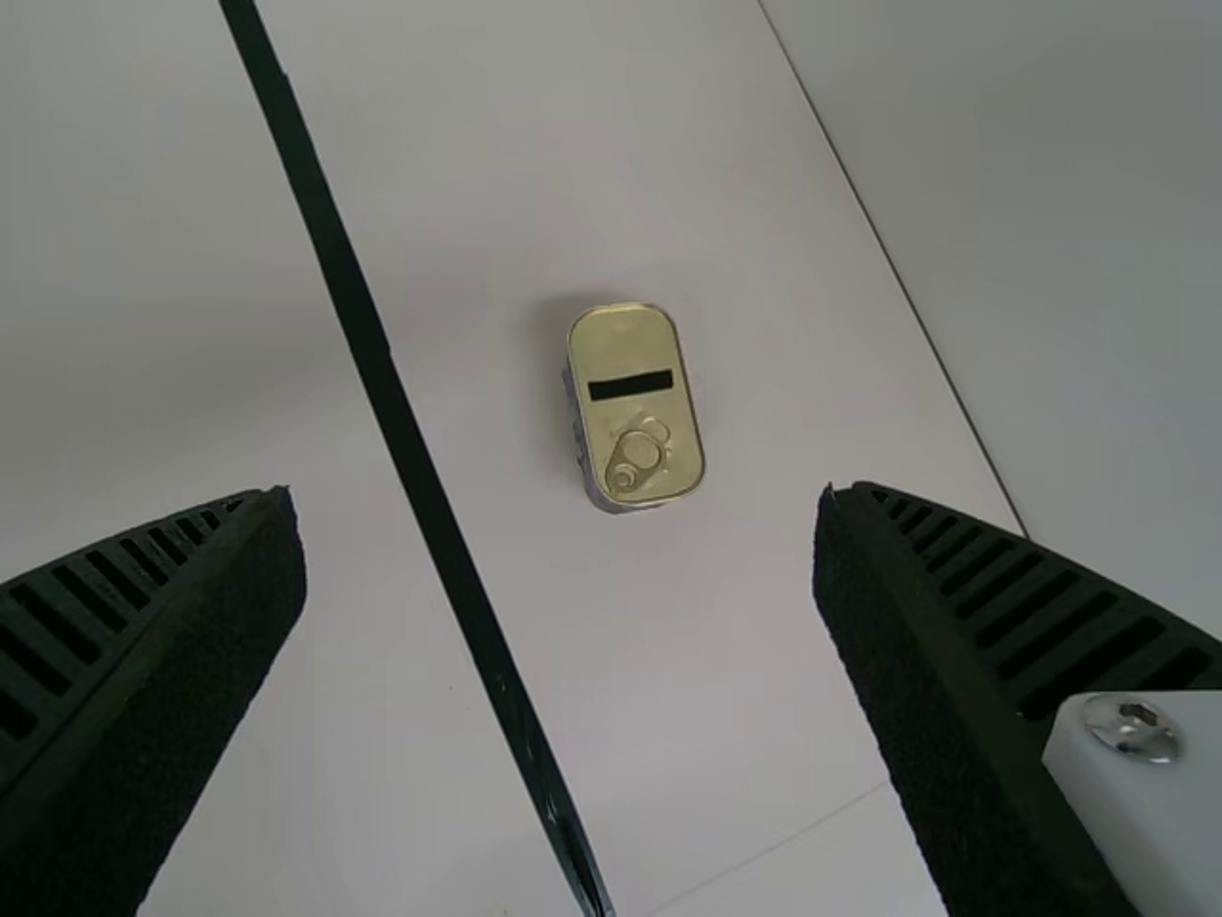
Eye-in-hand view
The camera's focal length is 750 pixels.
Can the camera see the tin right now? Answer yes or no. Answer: Yes
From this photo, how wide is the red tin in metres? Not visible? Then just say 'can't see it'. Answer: can't see it
